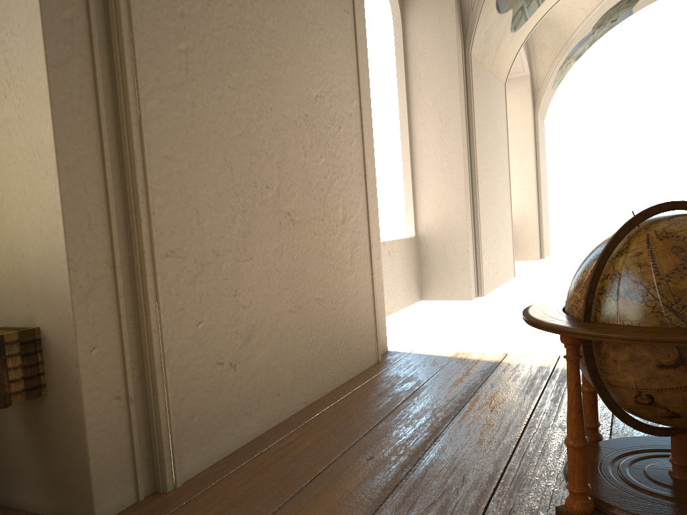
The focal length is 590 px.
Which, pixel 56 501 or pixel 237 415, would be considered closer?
pixel 56 501

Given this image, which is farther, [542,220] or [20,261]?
[542,220]

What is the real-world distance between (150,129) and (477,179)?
25.6ft

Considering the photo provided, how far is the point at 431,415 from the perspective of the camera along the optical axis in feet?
14.3

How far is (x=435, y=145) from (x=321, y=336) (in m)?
5.93

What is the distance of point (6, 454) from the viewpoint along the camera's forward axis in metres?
3.31

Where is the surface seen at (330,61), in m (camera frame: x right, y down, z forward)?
(-0.12, -1.89, 5.39)

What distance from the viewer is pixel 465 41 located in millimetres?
10087

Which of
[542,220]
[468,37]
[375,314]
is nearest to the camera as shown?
[375,314]

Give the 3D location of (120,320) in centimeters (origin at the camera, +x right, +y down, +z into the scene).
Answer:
(-121, 28, 322)

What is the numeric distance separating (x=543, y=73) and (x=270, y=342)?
1502 centimetres

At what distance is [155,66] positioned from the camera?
11.1 feet

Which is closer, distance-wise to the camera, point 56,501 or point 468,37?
point 56,501

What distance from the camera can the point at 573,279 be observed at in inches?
104

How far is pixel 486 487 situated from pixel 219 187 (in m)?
2.42

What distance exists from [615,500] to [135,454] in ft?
7.91

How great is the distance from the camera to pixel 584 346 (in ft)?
7.87

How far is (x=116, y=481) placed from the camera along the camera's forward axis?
10.4 feet

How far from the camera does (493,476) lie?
3280mm

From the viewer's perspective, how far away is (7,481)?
3.33m

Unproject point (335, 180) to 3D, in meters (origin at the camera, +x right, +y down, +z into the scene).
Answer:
(-0.07, -0.81, 5.41)

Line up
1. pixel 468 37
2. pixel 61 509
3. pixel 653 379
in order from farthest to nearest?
pixel 468 37 → pixel 61 509 → pixel 653 379

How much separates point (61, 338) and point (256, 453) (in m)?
1.48
